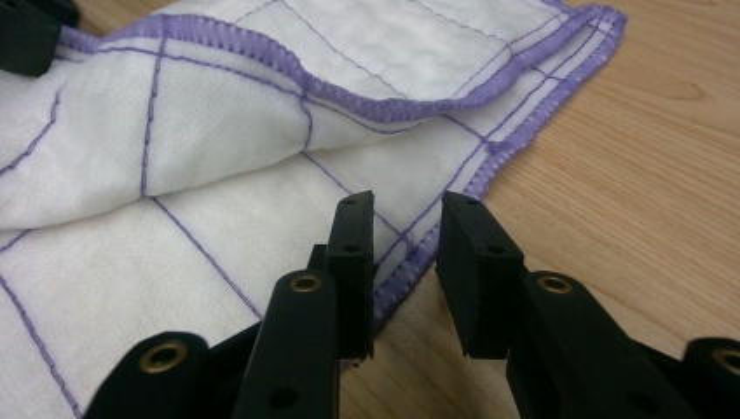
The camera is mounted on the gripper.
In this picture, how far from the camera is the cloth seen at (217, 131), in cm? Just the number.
10
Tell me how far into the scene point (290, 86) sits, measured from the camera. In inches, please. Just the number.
4
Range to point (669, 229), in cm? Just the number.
11
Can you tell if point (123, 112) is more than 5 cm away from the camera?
Yes.
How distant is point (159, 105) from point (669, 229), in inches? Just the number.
6
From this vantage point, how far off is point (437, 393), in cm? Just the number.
9
